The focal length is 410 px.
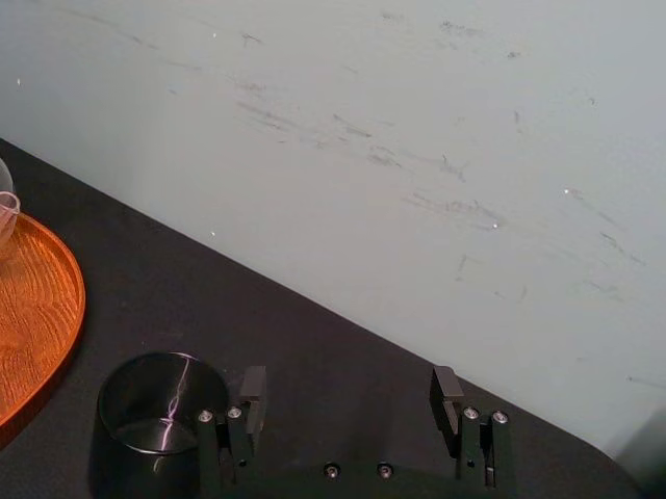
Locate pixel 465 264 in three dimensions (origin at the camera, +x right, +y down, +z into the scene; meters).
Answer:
(0.124, 0.008, 0.390)

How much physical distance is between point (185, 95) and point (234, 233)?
151mm

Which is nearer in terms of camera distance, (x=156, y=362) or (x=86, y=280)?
(x=156, y=362)

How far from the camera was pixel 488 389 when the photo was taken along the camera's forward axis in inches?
16.68

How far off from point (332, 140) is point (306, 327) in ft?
0.59

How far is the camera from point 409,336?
0.43m

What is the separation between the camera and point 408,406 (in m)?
0.35

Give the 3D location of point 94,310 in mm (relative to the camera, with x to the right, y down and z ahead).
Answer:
(-190, 43, 320)

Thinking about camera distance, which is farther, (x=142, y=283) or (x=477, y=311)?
(x=477, y=311)

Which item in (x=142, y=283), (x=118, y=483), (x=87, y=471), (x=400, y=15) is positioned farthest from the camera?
(x=142, y=283)

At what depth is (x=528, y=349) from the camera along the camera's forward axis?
399mm

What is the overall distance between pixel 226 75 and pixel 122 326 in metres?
0.25

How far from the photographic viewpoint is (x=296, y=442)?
283 millimetres

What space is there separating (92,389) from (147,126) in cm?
29.6

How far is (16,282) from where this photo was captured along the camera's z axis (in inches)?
12.24

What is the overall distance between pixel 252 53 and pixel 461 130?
0.21 m

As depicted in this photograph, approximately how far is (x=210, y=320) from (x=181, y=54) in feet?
0.88

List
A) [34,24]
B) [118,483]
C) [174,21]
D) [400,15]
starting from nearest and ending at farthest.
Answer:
[118,483] < [400,15] < [174,21] < [34,24]

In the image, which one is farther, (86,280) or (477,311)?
(477,311)

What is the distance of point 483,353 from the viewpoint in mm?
414

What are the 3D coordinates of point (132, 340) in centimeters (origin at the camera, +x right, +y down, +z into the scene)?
(-15.3, 6.4, 30.8)

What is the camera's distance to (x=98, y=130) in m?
0.47

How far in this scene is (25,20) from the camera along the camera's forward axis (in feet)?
1.48
